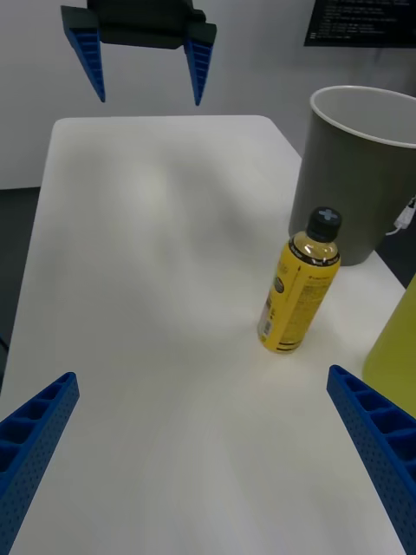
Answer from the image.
> Measure the width of the plastic bottle from the image. Give it in cm. Round it.
Close to 6 centimetres.
> Camera-to-plastic bottle range (cm)? Round it.
The camera is 37 centimetres from the plastic bottle.
> From the camera, how far is the gray bin (cm)? Round it.
It's roughly 45 centimetres from the lens.
